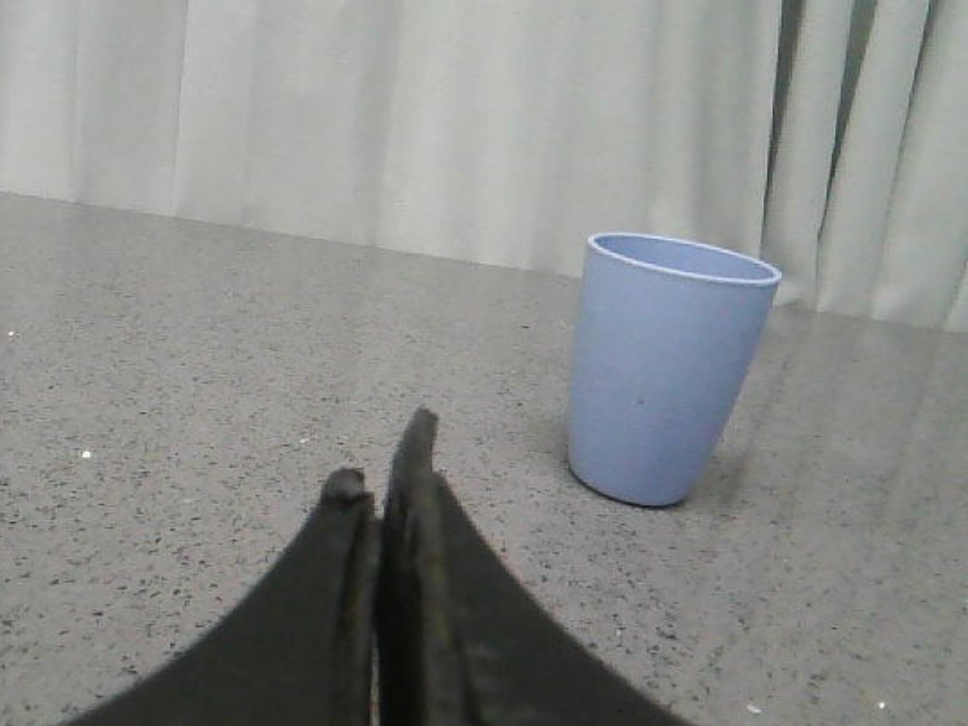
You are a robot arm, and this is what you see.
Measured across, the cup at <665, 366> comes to 7 centimetres.
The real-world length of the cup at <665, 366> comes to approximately 12 centimetres.
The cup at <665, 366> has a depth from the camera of 35 centimetres.
